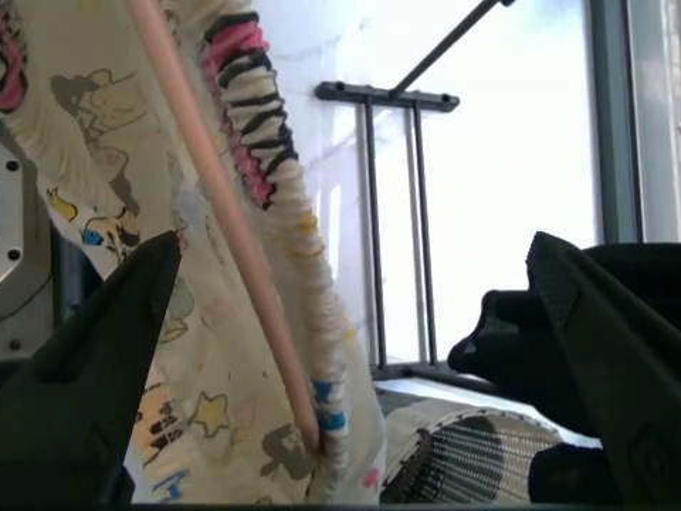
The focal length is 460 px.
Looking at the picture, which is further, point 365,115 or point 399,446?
point 365,115

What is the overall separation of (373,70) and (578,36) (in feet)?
2.31

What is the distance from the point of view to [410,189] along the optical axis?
46.90 inches

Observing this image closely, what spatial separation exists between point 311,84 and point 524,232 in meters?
0.69

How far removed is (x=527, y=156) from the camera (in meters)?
1.29

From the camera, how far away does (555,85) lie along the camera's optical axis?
136.0 centimetres

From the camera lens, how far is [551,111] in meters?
1.34

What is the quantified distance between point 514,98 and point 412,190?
0.42m

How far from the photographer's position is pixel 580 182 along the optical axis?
1.35m

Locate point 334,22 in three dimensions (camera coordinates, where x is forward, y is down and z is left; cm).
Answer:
(115.5, -59.4, 1.7)

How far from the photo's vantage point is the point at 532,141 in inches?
51.41

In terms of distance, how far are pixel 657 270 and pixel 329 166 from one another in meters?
0.71

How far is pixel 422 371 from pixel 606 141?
34.91 inches

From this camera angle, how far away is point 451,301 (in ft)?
3.82

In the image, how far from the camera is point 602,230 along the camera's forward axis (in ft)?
4.44

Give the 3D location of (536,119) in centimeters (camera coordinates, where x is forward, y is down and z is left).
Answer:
(132.1, -38.6, -55.8)

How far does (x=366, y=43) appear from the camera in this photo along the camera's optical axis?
3.864 feet

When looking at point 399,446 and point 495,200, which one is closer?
point 399,446

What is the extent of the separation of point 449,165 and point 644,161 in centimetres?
60.4

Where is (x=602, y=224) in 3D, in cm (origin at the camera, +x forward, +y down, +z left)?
(135.5, -8.9, -75.8)
